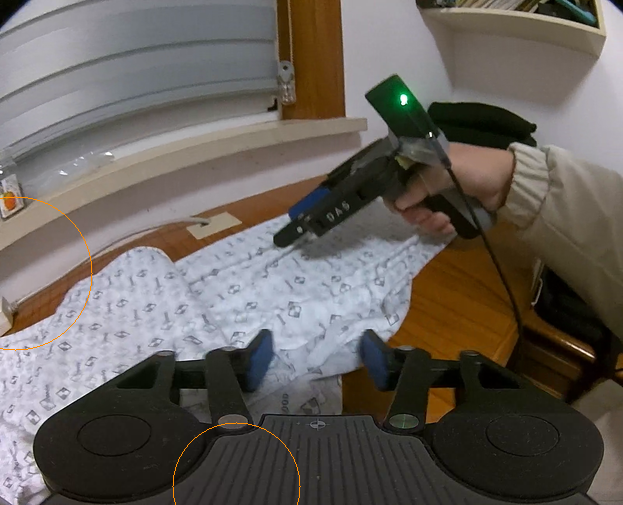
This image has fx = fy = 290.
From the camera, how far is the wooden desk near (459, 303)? I'd estimate 22.0 cm.
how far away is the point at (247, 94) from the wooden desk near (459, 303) About 49.3 cm apart.
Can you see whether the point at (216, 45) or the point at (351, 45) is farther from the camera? I think the point at (351, 45).
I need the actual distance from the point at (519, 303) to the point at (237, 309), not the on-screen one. It's about 23.9 cm.
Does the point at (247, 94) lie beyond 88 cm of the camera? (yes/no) No
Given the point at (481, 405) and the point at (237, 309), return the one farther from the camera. I think the point at (237, 309).
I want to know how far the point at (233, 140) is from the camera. The point at (233, 140) sits about 36.7 cm away.
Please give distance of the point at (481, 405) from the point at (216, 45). They're about 54.9 cm apart.
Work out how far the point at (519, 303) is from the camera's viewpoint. 21.6 cm, roughly.
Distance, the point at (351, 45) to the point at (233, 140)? approx 35.1 cm
